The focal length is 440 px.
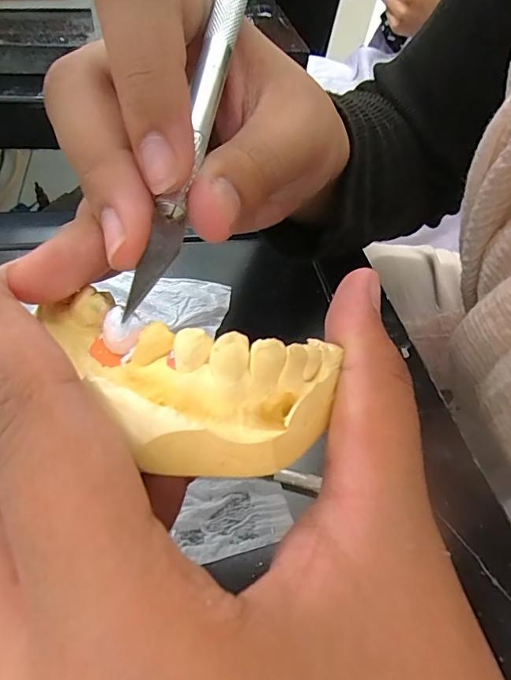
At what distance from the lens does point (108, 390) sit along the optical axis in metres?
0.07

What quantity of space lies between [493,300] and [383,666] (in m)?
0.17

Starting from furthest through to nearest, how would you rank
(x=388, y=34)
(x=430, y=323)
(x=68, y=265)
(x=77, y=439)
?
(x=388, y=34) > (x=430, y=323) > (x=68, y=265) > (x=77, y=439)

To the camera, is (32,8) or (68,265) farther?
(32,8)

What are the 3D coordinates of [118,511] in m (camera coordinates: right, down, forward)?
(-0.018, 0.022, 0.059)

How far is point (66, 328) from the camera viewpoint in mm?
86

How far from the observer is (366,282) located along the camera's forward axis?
0.10 metres

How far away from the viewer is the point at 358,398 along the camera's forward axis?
8.8 cm

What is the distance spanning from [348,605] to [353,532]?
0.034 feet

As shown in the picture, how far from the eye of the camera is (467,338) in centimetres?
22.2

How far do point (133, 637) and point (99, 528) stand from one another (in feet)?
0.04

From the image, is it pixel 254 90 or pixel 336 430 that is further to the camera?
pixel 254 90

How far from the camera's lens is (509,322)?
190mm

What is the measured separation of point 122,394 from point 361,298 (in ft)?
0.18

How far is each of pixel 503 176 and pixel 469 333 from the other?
72mm

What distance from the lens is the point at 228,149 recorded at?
9.7cm

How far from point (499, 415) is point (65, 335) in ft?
0.62

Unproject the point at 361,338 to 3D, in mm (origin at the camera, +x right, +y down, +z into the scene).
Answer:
(21, -1, 93)

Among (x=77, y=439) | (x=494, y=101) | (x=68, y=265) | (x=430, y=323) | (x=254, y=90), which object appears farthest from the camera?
(x=430, y=323)

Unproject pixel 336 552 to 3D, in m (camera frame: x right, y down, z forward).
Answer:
(0.012, 0.033, 0.075)

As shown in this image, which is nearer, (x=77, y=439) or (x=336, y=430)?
(x=77, y=439)

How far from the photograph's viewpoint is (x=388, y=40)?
0.76 meters

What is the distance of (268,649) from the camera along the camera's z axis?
0.193 feet
